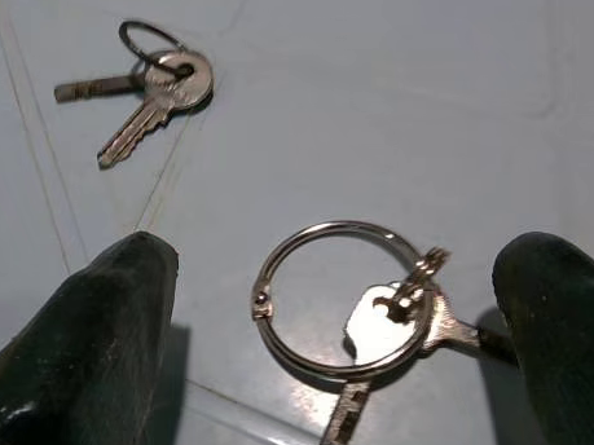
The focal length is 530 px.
Looking at this photo, what's the depth of the small keys at 140,86? Tell me briefly.
The small keys at 140,86 sits 15.9 centimetres from the camera.
Please compare point 489,38 and point 146,153 and say which is nearer to the camera. Tell me briefly.
Depth-wise, of point 489,38 and point 146,153, the nearer is point 146,153.
Looking at this photo, is point 121,293 farther from the camera than point 374,369? Reply YES or NO.
NO
